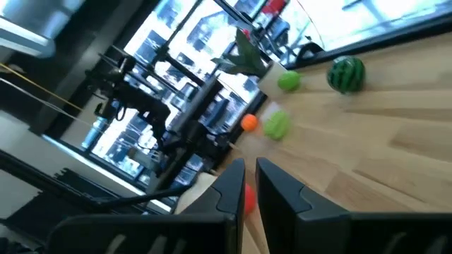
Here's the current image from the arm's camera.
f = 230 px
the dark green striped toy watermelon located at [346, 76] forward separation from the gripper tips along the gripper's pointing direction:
30 cm.
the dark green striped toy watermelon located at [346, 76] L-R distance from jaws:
19 cm to the right.
